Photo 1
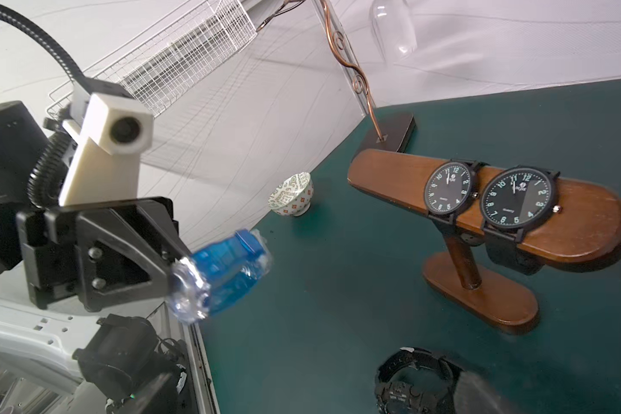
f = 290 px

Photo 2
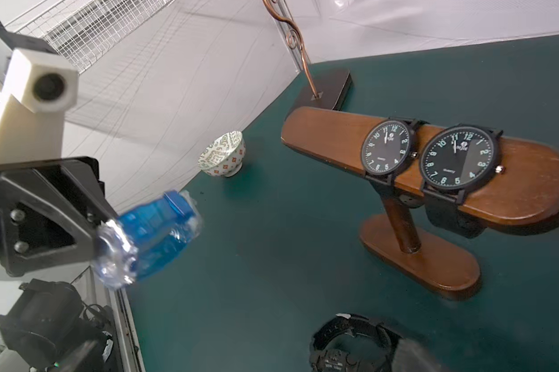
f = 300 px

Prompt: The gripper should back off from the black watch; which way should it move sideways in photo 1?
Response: Left.

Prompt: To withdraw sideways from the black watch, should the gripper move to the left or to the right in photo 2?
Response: Left.

